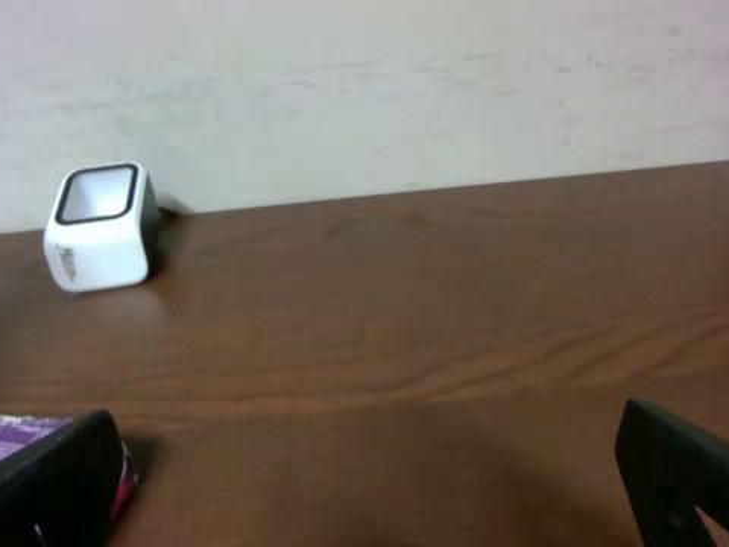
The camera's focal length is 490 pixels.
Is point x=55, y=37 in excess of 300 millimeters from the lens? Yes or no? yes
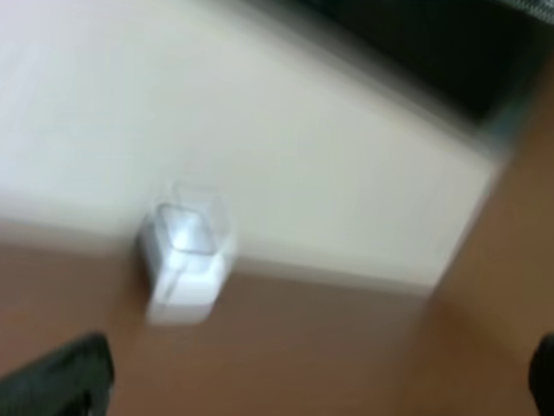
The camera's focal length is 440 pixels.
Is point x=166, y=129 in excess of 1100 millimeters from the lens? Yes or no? no
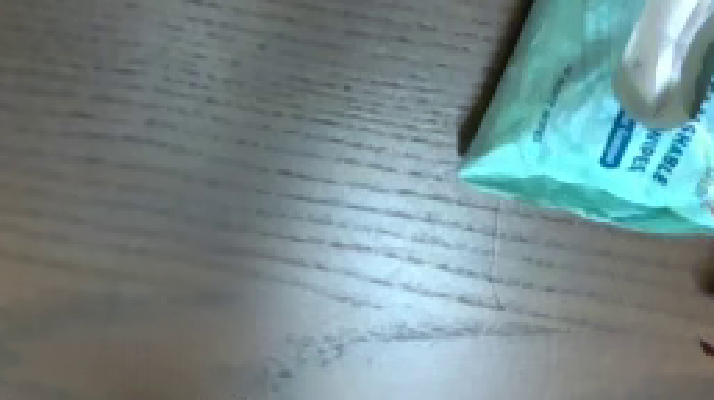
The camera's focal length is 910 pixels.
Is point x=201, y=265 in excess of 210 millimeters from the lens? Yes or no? yes
